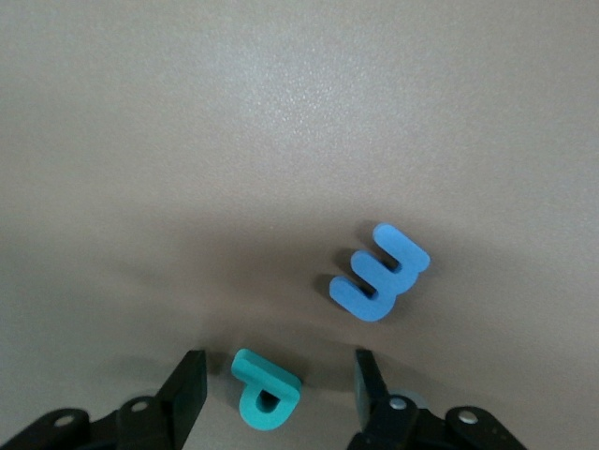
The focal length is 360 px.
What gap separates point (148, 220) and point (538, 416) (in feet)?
0.591

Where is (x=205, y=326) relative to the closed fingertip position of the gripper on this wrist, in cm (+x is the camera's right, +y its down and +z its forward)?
(-3.0, -2.1, -1.3)

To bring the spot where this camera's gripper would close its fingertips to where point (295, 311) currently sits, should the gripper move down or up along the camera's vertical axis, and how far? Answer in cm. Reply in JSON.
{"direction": "up", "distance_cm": 2.8}

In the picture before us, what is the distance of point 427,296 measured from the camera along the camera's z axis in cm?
14.5

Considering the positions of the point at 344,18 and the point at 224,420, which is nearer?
the point at 344,18

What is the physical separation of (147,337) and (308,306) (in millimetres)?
70

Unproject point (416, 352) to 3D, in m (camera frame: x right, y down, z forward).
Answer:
(0.047, 0.051, 0.148)

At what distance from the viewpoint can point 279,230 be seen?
144 mm

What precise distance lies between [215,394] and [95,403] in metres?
0.055

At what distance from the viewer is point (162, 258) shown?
0.148 meters

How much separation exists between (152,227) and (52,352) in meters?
0.074

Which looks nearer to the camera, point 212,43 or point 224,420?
point 212,43

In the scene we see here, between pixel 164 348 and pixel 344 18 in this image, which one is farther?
pixel 164 348

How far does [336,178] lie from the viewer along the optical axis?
0.459 ft

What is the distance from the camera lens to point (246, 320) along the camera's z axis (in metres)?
0.150

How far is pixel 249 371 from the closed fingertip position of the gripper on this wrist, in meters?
0.022

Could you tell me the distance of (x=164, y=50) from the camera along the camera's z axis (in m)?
0.136

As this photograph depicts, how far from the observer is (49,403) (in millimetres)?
160

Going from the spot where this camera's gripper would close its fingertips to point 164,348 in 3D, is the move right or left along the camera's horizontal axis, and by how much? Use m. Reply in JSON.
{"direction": "left", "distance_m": 0.049}

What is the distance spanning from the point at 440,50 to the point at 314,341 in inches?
4.81

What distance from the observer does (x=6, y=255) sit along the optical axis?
152 millimetres

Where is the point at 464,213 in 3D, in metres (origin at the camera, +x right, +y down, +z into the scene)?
(0.063, -0.006, 0.139)

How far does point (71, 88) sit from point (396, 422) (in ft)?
0.541

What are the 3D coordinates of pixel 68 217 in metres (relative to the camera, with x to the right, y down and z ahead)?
(-0.096, -0.005, 0.148)

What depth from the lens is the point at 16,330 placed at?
0.512 ft
